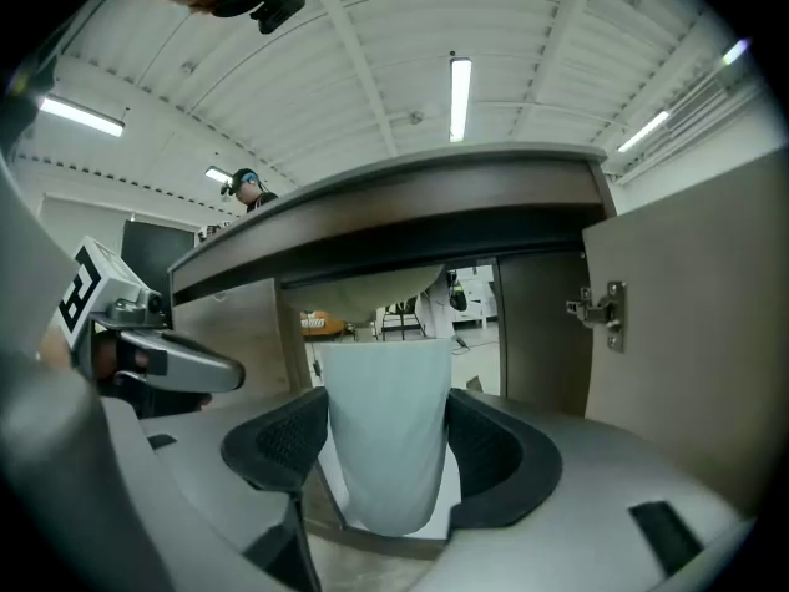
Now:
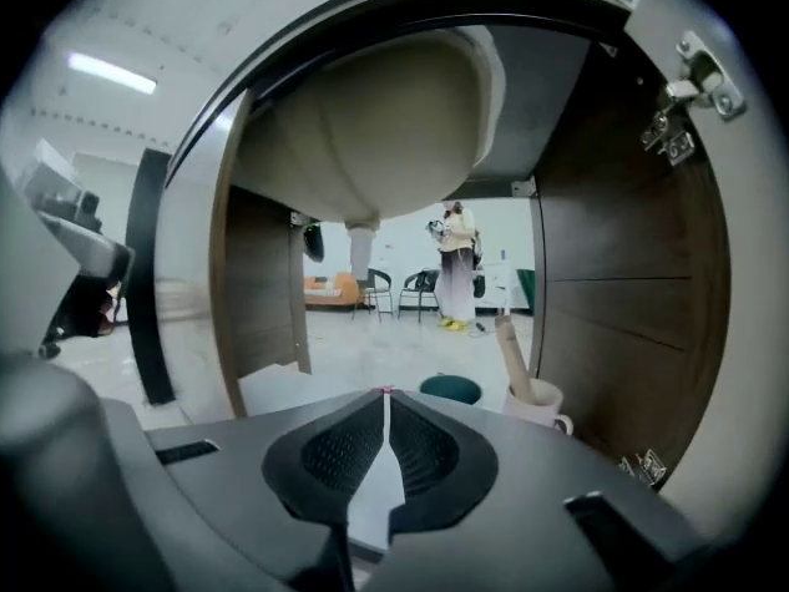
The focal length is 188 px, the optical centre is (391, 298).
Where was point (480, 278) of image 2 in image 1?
[459, 293]
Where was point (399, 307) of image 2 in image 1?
[383, 329]
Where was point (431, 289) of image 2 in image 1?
[412, 311]
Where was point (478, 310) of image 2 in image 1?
[457, 325]
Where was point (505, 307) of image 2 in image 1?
[482, 317]
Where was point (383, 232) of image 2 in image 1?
hidden
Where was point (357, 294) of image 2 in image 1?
[341, 324]
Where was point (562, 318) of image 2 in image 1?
[518, 366]
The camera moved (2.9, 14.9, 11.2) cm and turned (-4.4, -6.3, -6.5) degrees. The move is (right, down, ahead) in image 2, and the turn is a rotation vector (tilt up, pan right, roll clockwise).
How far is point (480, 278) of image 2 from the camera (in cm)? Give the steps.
In image 1: (459, 293)
Lens distortion: small
Without the rotation = (459, 293) rotated by (4.4, 6.3, 6.5) degrees = (485, 287)
Parallax in y = 287 - 278 = 9 px, too small to triangulate
Depth by eye ≈ 195.1 cm
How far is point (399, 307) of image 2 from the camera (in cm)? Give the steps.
In image 1: (383, 329)
Lens distortion: small
Without the rotation = (383, 329) rotated by (4.4, 6.3, 6.5) degrees = (401, 314)
Parallax in y = 314 - 307 = 7 px, too small to triangulate
Depth by eye ≈ 322.3 cm
